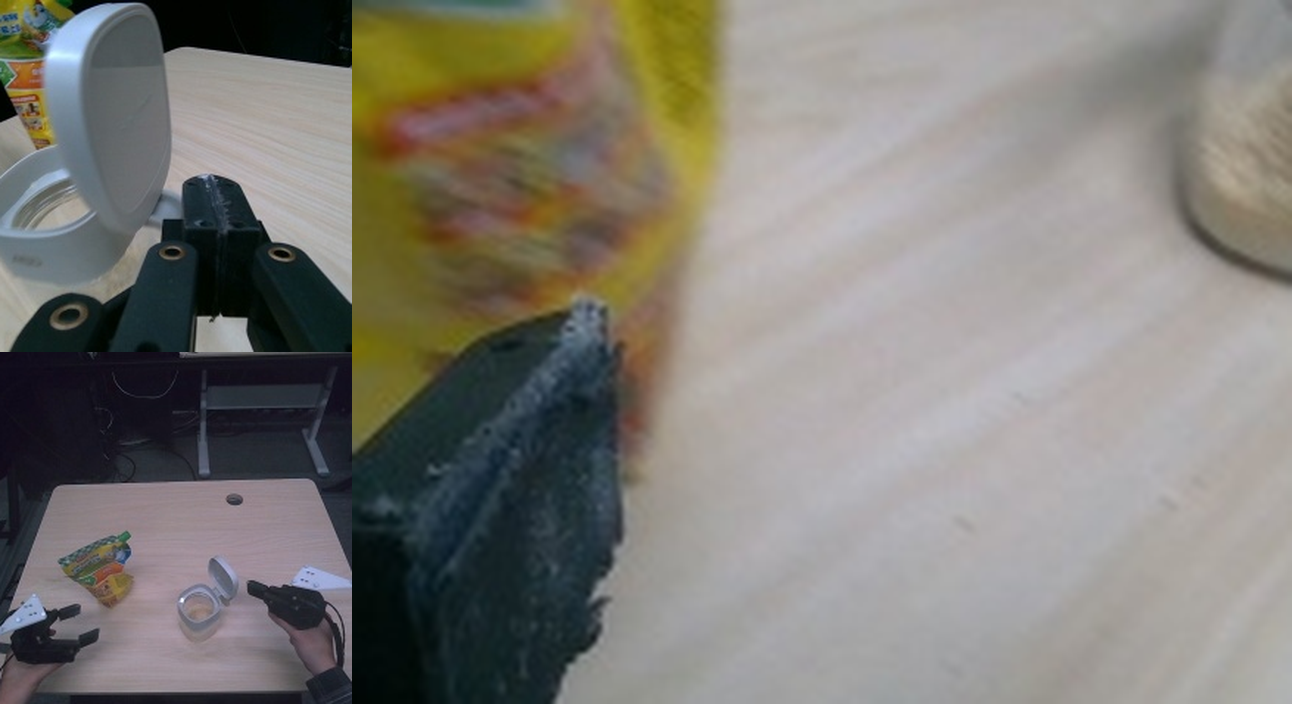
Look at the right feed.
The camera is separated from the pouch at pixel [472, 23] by 12.5 cm.
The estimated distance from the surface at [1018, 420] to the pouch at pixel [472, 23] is 14.3 cm.
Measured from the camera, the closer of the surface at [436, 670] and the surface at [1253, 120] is the surface at [436, 670].
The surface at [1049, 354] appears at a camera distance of 24.6 cm.
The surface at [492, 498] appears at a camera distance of 7.5 cm.
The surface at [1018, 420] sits 23.2 cm from the camera.
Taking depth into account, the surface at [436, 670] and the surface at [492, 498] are 1.1 cm apart.
